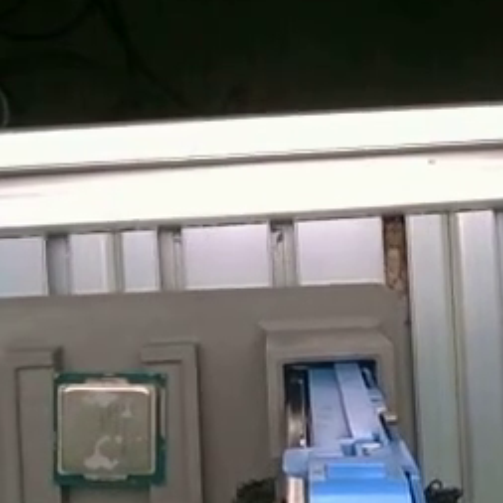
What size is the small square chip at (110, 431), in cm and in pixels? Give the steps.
Real size ≈ 3.6 cm
Opposite edges: (110, 376), (110, 484)
Size in the image = 484 − 376 = 108 px
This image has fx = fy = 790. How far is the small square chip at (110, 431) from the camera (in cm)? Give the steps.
Depth = focal length × real size / size in the image = 790 × 3.6 / 108 = 26.3 cm
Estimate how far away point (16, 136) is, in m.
0.277
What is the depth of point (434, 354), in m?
0.282
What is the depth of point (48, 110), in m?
1.094
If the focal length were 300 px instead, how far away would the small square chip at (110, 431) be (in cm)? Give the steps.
Depth = focal length × real size / size in the image = 300 × 3.6 / 108 = 10.0 cm
